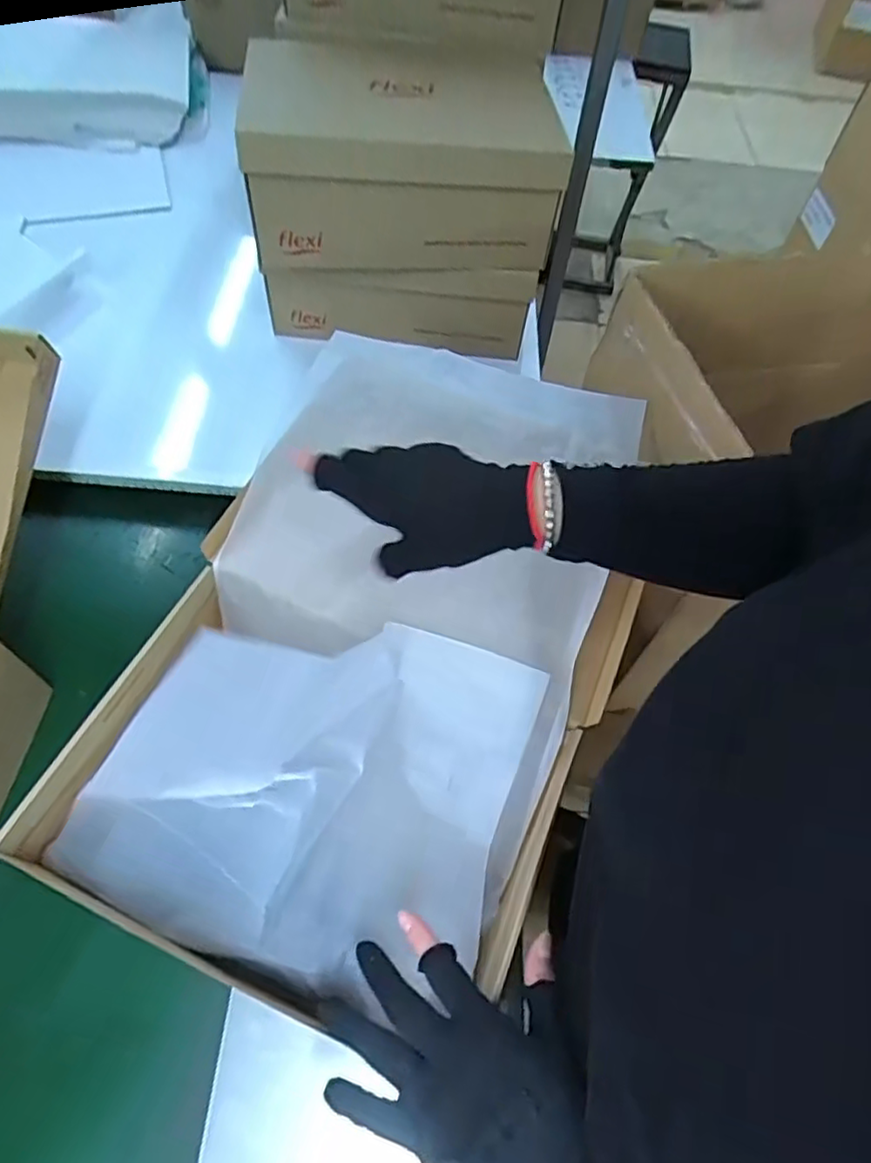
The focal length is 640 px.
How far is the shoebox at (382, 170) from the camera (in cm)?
77.8
